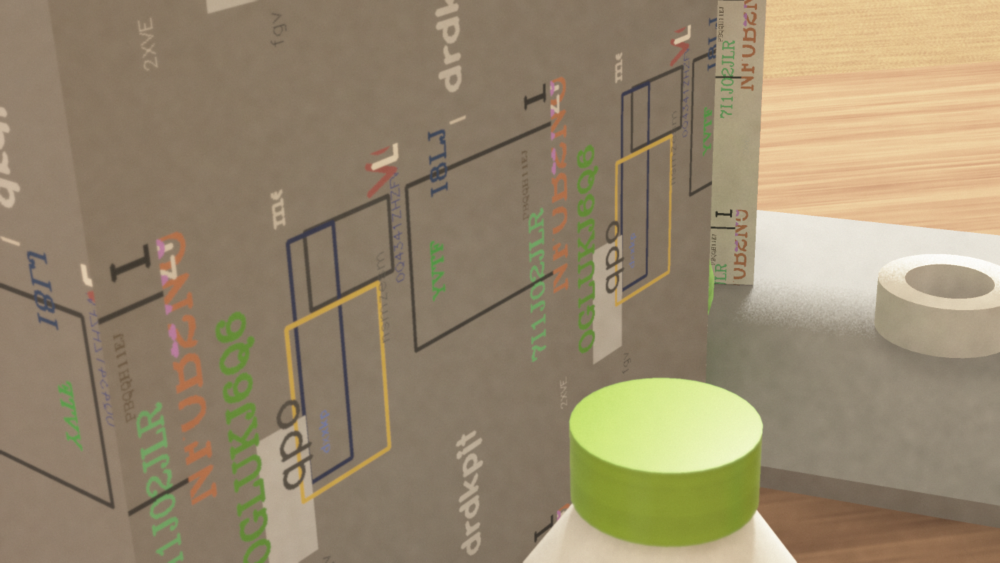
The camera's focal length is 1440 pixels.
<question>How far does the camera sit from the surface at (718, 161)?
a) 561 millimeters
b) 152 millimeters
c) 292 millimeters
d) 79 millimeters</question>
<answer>a) 561 millimeters</answer>
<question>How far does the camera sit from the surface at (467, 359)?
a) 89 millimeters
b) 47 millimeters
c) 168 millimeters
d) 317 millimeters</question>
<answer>d) 317 millimeters</answer>
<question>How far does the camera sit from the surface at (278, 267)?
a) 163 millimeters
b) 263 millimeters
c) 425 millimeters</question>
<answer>b) 263 millimeters</answer>
